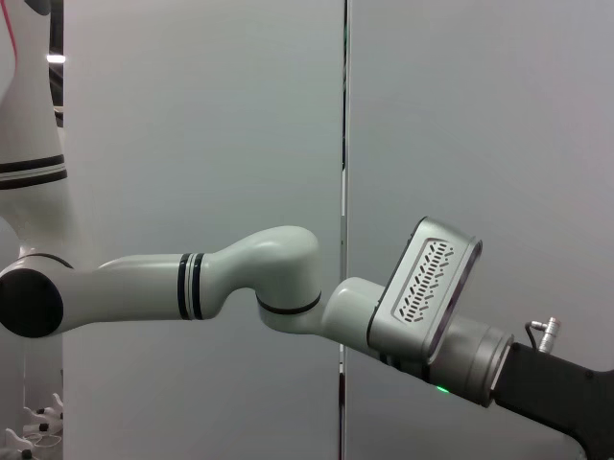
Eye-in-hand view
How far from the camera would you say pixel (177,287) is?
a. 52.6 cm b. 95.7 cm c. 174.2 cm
a
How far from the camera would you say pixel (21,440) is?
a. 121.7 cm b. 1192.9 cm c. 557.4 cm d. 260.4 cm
d
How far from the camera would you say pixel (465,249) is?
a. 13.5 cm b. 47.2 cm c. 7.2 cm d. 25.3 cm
b
